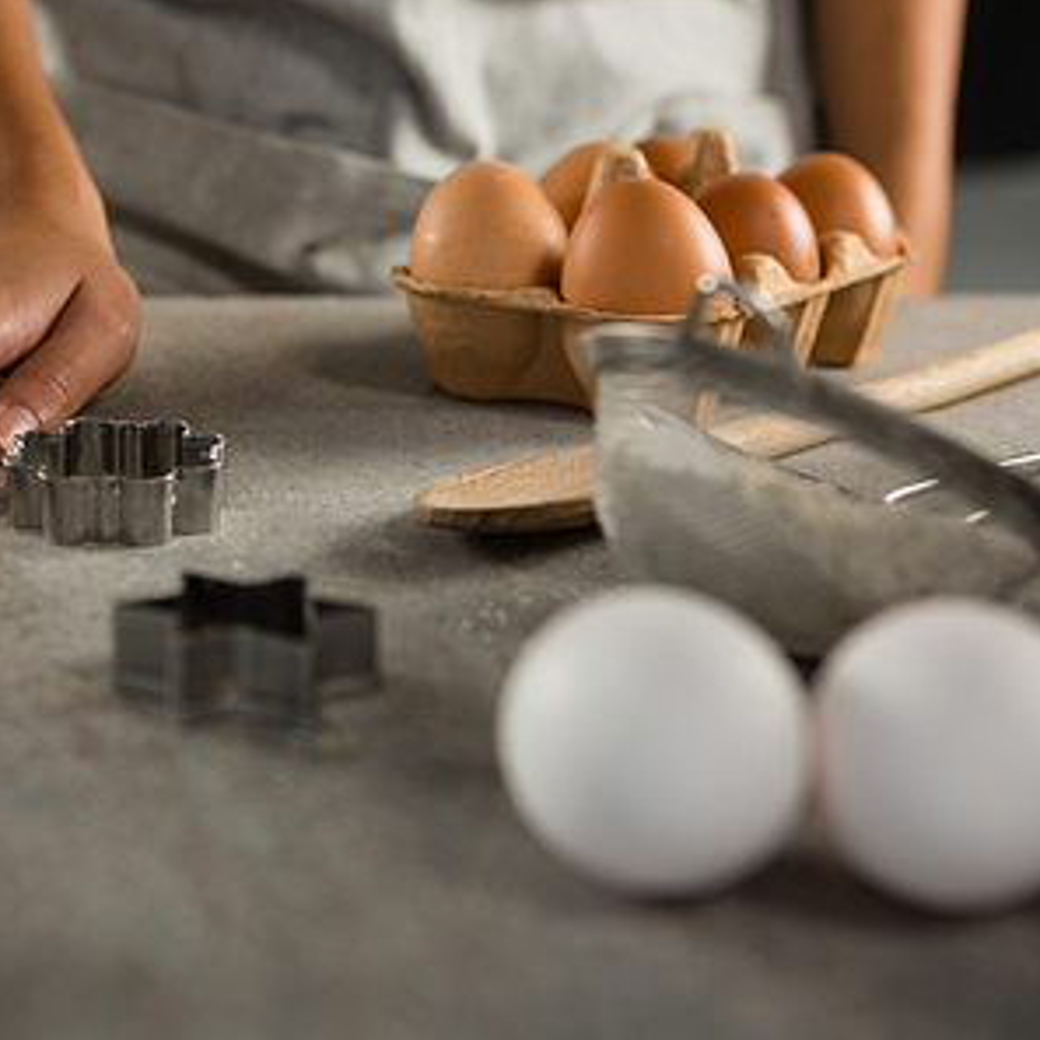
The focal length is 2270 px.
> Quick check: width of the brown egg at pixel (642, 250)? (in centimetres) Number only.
4.3
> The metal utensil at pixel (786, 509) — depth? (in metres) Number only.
0.482
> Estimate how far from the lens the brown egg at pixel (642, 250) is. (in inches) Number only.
24.4
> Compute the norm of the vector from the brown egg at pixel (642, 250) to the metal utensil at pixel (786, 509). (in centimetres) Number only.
15.3
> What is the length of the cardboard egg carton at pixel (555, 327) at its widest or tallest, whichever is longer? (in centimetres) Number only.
14.7
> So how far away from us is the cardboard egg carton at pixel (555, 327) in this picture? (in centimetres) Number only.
65.4
